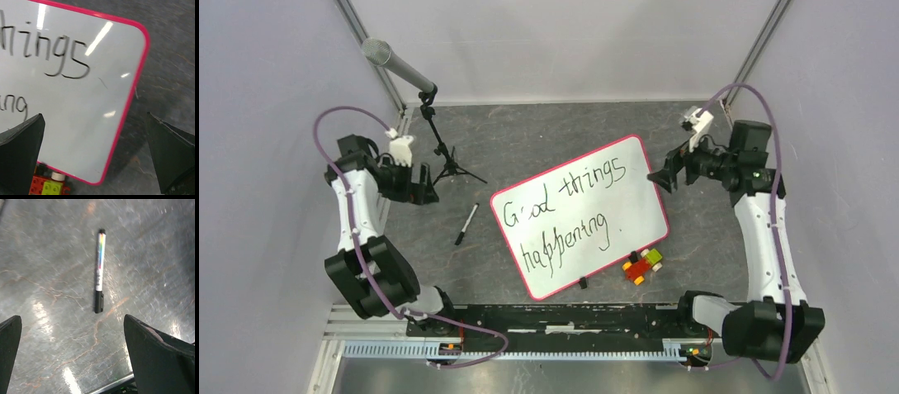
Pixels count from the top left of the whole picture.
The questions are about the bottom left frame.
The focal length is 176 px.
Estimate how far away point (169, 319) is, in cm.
36.2
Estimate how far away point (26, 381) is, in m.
0.326
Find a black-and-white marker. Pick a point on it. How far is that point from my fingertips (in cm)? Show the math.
Where the fingertips would meet: at (71, 319), depth ≈ 14.9 cm
Black-and-white marker: at (99, 269), depth ≈ 29.9 cm
Forward = object depth - fingertip depth = 29.9 - 14.9 = 15.0 cm
Right of the fingertips ≈ 4.5 cm
Down from the fingertips ≈ -6.5 cm
Straight-line distance = √(forward² + right² + down²) = √(15.0² + 4.5² + (-6.5)²) = 17.0 cm
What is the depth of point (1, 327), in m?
0.114
